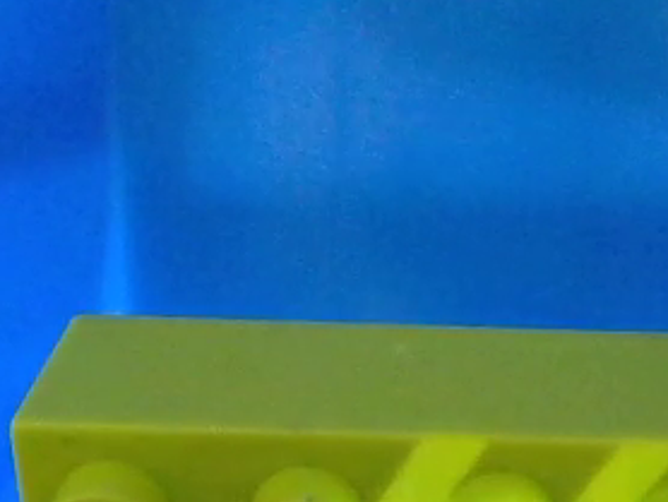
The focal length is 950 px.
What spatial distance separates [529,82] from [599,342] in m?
0.074

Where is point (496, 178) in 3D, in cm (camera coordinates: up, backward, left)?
(1.2, -15.9, -2.8)

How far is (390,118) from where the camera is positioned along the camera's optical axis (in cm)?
16.2

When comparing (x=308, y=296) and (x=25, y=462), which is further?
(x=308, y=296)

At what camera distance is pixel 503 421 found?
80 millimetres

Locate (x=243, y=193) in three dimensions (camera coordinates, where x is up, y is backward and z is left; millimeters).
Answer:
(10, -169, 16)

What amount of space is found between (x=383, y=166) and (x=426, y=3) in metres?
0.028

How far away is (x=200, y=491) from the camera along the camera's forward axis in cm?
8.1

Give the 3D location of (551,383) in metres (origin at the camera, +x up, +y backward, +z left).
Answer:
(-0.012, -0.085, -0.020)

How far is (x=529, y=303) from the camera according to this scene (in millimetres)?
162

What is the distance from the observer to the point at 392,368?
0.088 meters

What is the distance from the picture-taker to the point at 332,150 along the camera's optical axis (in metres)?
0.165

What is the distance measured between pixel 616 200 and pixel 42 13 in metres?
0.096

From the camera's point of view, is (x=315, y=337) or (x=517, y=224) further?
(x=517, y=224)

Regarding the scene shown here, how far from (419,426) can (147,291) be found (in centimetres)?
10.4

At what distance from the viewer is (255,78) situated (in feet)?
0.540

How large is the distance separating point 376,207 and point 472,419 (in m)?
0.087

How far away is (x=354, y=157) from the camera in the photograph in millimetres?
164

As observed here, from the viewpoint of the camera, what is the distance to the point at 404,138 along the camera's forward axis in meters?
0.162

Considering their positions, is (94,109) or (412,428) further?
(94,109)

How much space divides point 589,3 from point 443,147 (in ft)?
0.109
